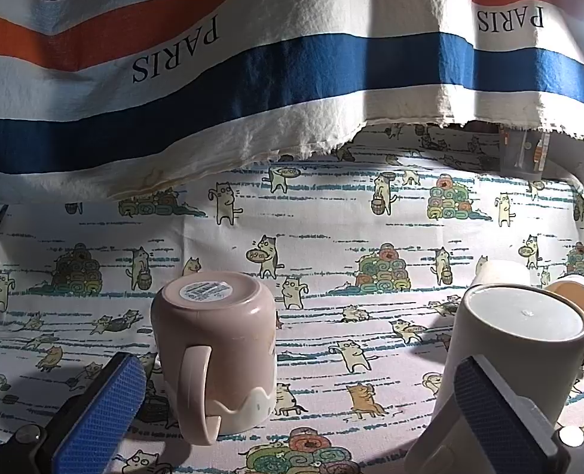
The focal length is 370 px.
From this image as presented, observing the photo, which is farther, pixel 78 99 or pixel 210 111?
pixel 78 99

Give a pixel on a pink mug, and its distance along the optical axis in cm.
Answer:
(214, 358), 20.2 cm

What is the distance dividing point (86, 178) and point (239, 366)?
0.893ft

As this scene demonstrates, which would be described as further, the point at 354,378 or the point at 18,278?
the point at 18,278

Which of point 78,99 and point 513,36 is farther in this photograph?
point 513,36

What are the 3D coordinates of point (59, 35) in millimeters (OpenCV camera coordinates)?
(-297, -260, 347)

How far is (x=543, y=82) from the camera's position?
0.382 m

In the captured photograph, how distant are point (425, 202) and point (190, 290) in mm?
344

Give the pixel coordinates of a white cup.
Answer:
(508, 375)

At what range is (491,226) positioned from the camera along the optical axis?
0.478 metres

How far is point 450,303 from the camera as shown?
16.41 inches

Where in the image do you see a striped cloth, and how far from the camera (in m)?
(238, 29), 0.314 m

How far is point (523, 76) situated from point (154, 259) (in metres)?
0.556

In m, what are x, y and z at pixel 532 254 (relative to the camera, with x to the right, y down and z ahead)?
(0.367, 0.023, 0.474)

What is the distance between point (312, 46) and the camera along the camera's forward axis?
1.026ft

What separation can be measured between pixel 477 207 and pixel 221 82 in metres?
0.378

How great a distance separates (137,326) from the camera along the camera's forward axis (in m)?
0.361

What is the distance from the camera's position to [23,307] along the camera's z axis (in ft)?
1.245

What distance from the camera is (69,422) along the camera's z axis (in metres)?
0.063

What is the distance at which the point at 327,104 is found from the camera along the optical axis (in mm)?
333
